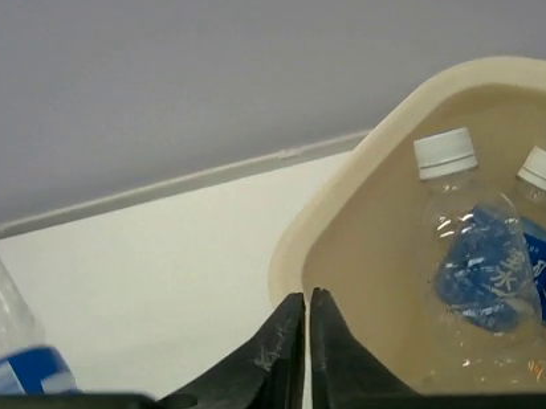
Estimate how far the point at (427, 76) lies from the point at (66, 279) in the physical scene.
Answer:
22.6 in
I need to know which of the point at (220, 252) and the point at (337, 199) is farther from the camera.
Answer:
the point at (220, 252)
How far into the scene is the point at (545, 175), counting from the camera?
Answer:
11.8 in
